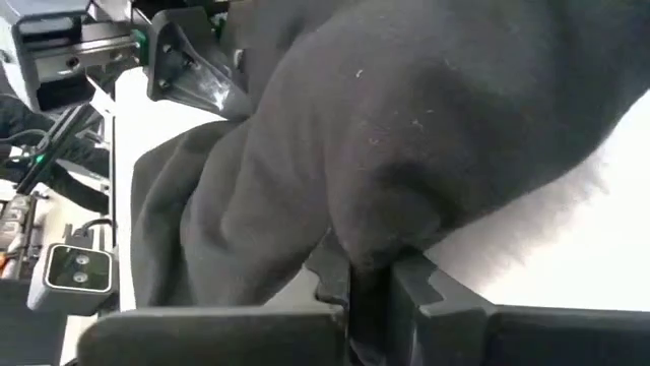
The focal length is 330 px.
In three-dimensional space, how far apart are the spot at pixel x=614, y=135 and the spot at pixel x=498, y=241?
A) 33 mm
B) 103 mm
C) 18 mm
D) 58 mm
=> D
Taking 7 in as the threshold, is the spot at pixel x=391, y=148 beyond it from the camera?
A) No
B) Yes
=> A
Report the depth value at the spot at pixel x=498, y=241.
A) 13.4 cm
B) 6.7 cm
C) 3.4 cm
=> A
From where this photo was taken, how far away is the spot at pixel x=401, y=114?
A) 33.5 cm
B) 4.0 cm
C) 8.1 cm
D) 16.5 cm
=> C
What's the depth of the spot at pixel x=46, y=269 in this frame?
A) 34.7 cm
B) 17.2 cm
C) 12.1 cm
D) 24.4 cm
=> D
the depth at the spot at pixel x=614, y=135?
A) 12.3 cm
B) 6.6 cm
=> A
